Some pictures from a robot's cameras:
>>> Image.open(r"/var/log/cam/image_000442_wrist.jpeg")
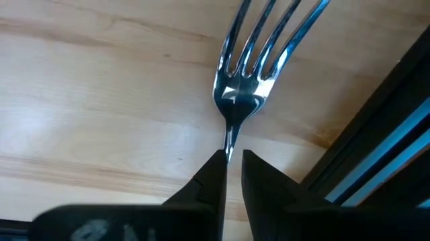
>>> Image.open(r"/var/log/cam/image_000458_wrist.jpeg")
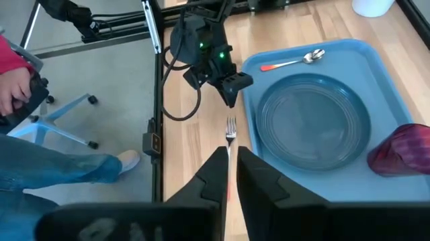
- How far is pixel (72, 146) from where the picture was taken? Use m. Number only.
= 1.572
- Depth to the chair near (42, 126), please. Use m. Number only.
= 1.344
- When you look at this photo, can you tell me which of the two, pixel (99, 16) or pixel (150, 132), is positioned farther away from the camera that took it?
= pixel (99, 16)
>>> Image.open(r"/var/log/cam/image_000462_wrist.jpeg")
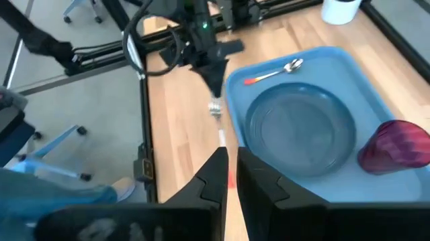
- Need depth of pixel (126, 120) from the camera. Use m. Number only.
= 1.679
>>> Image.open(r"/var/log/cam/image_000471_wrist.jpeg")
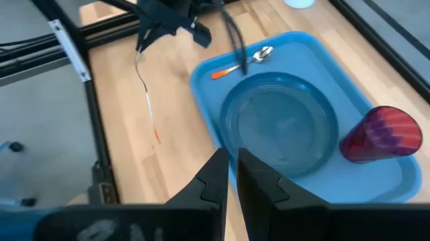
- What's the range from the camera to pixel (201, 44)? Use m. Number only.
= 0.379
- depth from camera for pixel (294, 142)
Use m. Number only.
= 0.459
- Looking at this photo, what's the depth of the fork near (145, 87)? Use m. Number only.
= 0.555
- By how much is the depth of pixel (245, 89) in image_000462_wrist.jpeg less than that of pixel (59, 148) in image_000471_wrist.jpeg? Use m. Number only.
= 0.774
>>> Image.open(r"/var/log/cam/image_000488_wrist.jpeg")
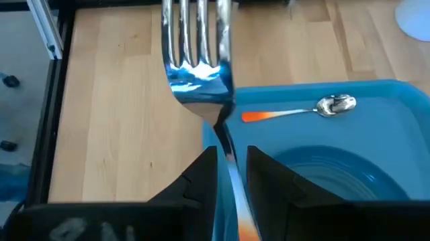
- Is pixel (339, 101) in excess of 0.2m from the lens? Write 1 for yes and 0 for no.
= 1
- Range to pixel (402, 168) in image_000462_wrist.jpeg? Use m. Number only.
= 0.373
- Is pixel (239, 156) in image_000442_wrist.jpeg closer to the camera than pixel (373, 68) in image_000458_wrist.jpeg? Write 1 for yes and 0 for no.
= 1
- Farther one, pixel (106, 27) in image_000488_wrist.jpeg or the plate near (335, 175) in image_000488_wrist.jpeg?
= pixel (106, 27) in image_000488_wrist.jpeg
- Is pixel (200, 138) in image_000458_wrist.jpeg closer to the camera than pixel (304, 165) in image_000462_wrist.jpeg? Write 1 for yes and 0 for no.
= 0
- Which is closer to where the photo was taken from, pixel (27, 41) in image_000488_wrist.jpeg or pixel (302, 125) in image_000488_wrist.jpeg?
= pixel (302, 125) in image_000488_wrist.jpeg
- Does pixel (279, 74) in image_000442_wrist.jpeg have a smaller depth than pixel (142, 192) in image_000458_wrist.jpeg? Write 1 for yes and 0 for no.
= 1
